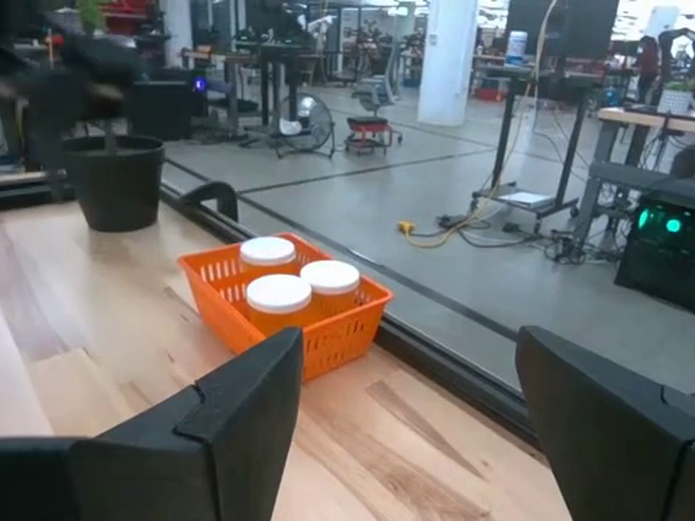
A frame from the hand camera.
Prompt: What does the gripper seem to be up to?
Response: It seems to be placing containers into a basket or picking them out, though the photo doesn't show which.

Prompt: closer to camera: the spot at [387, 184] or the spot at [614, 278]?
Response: The spot at [614, 278].

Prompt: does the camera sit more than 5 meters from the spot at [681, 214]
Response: No.

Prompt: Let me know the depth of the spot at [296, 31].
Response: 4.60 meters.

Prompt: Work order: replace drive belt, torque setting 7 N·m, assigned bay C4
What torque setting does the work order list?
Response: The work order lists a torque setting of 7 N·m.

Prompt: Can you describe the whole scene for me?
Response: Two dark gripper fingers reach over a light wooden table, where an orange plastic basket holds three orange containers with white lids. A dark pot stands further along the table. Behind it is a large workshop-like room with a grey floor, desks, a fan, a chair and loose cables.

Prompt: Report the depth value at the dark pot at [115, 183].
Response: 0.55 meters.

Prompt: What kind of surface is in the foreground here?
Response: A light wooden tabletop

